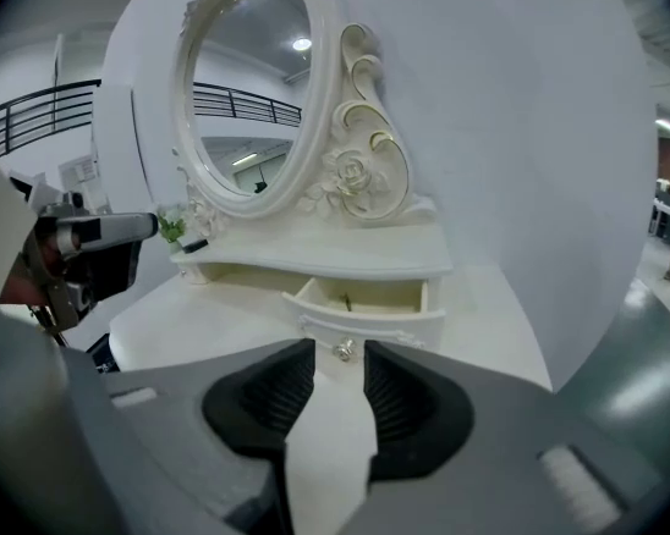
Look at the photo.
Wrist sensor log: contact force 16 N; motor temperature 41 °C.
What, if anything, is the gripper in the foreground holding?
The gripper is not holding anything.

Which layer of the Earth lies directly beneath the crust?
The mantle

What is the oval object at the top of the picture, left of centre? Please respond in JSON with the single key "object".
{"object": "mirror"}

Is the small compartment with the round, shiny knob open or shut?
The compartment is open.

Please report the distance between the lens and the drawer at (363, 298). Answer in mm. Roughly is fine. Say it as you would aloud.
two hundred sixty-three millimetres

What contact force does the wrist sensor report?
The wrist sensor reports a contact force of 16 N.

